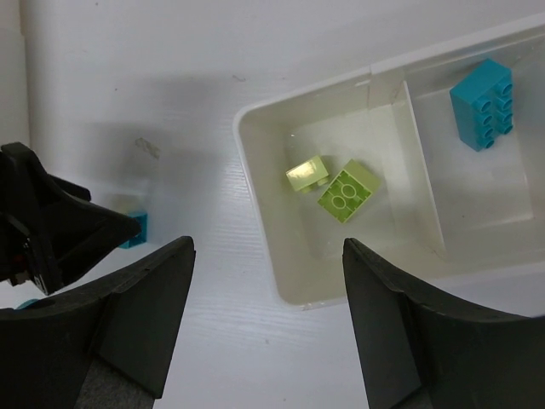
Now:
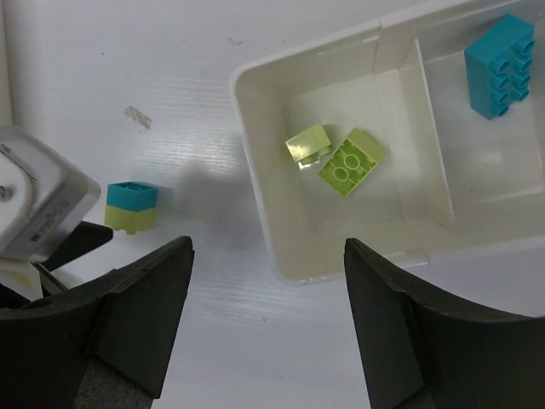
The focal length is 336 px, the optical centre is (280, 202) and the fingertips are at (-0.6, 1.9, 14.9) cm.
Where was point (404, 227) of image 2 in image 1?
[400, 253]
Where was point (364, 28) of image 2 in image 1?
[355, 74]
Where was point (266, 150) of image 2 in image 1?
[268, 180]
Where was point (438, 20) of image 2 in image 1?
[423, 66]
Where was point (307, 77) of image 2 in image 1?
[307, 114]
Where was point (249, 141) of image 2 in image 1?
[251, 172]
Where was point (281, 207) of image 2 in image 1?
[281, 235]
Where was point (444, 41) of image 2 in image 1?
[432, 81]
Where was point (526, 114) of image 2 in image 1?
[512, 146]
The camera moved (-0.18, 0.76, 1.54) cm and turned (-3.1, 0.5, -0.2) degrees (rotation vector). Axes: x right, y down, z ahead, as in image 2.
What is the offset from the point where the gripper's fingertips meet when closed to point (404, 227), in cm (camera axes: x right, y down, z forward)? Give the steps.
Same point in image 1: (400, 253)
Lens distortion: small
Corrected for the turn = (400, 253) rotated by (3.1, -0.5, 0.2) degrees = (396, 235)
Shift in x = 396 − 404 = -8 px, too small to triangulate
Depth ≈ 26.6 cm
Right of the camera ≈ 10.0 cm
Down from the camera ≈ 2.1 cm
Offset = (right, down, depth) − fingertips = (10.0, 2.1, 26.6) − (-0.6, 1.9, 14.9) = (10.6, 0.2, 11.7) cm
Between the fingers? no
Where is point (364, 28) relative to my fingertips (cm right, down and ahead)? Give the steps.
Same point in image 1: (355, 74)
Lens distortion: small
Corrected for the turn = (355, 74) rotated by (3.1, -0.5, 0.2) degrees = (354, 53)
Shift in y = 53 − 28 = 25 px
Pixels from centre = 53 − 202 = -149 px
Depth = (focal length × move down − pixels from centre × move ahead) ÷ shift = (336 × 0.76 − (-149) × 1.54) ÷ 25 = (255.36 − (-229.46)) ÷ 25 = 484.82 ÷ 25 = 19.4 cm
Right of the camera = (x − centre x) × depth ÷ focal length = (364 − 280) × 19.4 ÷ 336 = 4.8 cm
Down from the camera = (y − centre y) × depth ÷ focal length = (28 − 202) × 19.4 ÷ 336 = -10.0 cm
Offset = (right, down, depth) − fingertips = (4.8, -10.0, 19.4) − (-0.6, 1.9, 14.9) = (5.4, -11.9, 4.5) cm
Between the fingers? no
